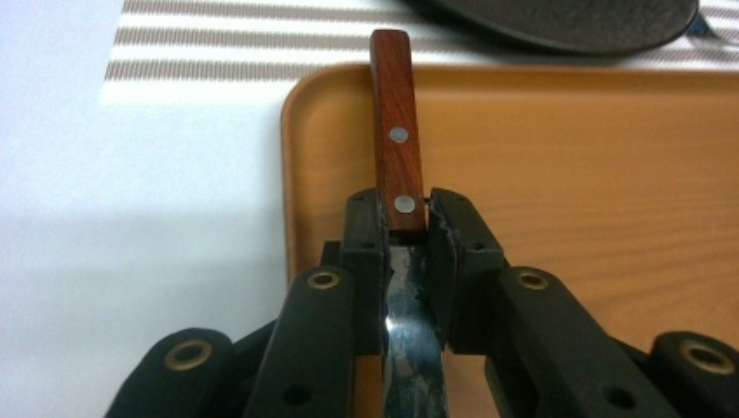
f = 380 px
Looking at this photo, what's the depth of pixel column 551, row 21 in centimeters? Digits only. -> 20.7
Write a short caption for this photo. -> A robot gripper holds a wooden-handled metal utensil over a tray.
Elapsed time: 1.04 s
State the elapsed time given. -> The elapsed time is 1.04 s.
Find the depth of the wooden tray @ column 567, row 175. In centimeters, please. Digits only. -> 16.7
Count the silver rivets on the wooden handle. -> Two rivets
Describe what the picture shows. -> A black two-jawed gripper grasps a metal utensil with a reddish wooden handle above a brown wood-grain tray, with a striped cloth and part of a dark pan behind it.
